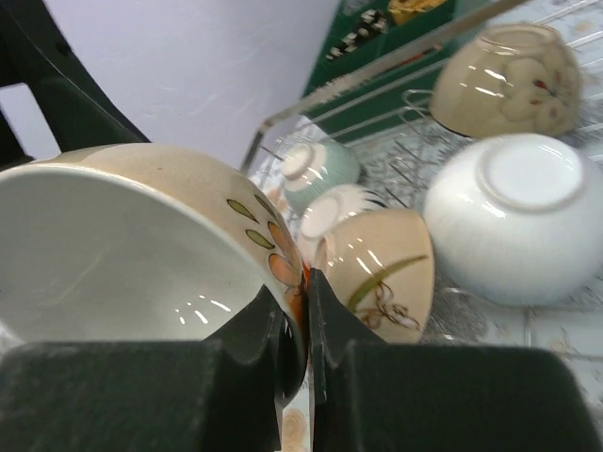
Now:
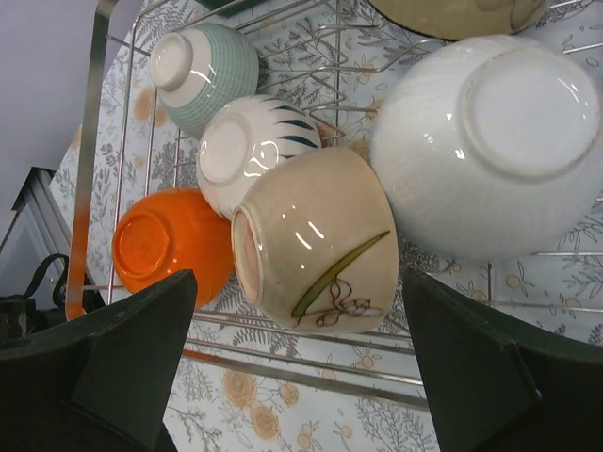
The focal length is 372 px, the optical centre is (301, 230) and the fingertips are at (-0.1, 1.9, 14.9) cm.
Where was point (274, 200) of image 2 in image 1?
[348, 233]
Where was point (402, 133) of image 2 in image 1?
[440, 191]
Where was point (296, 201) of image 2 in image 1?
[363, 232]
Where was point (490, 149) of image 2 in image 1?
[497, 190]
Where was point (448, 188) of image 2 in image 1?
[469, 222]
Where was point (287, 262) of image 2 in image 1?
[347, 270]
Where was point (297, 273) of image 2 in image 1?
[353, 277]
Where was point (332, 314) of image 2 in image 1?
[375, 315]
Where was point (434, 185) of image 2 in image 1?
[459, 220]
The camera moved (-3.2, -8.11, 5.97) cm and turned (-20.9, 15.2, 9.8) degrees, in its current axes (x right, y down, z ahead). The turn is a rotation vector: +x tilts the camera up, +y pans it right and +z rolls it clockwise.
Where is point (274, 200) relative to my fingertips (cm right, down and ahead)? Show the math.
In image 1: (348, 233)
Lens distortion: small
Without the rotation = (348, 233) rotated by (20.9, -15.2, -9.8) degrees = (235, 91)
Shift in y = 91 − 200 = -109 px
Pixels from centre = 91 − 230 = -139 px
Depth = (focal length × move down − pixels from centre × move ahead) ÷ shift = (372 × (-8.11) − (-139) × 5.97) ÷ (-109) = (-3016.92 − (-829.83)) ÷ (-109) = -2187.09 ÷ (-109) = 20.1 cm
Right of the camera = (x − centre x) × depth ÷ focal length = (274 − 301) × 20.1 ÷ 372 = -1.5 cm
Down from the camera = (y − centre y) × depth ÷ focal length = (200 − 230) × 20.1 ÷ 372 = -1.6 cm
Offset = (right, down, depth) − fingertips = (-1.5, -1.6, 20.1) − (-0.1, 1.9, 14.9) = (-1.4, -3.5, 5.2) cm
Between the fingers? no
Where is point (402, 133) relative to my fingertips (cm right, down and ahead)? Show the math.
In image 1: (440, 191)
Lens distortion: small
Without the rotation = (440, 191) rotated by (20.9, -15.2, -9.8) degrees = (324, 32)
Shift in y = 32 − 133 = -101 px
Pixels from centre = 32 − 230 = -198 px
Depth = (focal length × move down − pixels from centre × move ahead) ÷ shift = (372 × (-8.11) − (-198) × 5.97) ÷ (-101) = (-3016.92 − (-1182.06)) ÷ (-101) = -1834.86 ÷ (-101) = 18.2 cm
Right of the camera = (x − centre x) × depth ÷ focal length = (402 − 301) × 18.2 ÷ 372 = 4.9 cm
Down from the camera = (y − centre y) × depth ÷ focal length = (133 − 230) × 18.2 ÷ 372 = -4.7 cm
Offset = (right, down, depth) − fingertips = (4.9, -4.7, 18.2) − (-0.1, 1.9, 14.9) = (5.0, -6.6, 3.3) cm
Between the fingers? no
